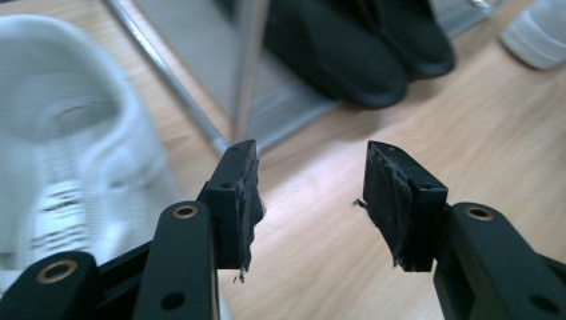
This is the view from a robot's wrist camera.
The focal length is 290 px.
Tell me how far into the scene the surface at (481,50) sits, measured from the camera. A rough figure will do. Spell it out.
fifteen inches

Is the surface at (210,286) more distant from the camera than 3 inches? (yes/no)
no

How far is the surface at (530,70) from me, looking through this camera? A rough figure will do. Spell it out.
sixteen inches

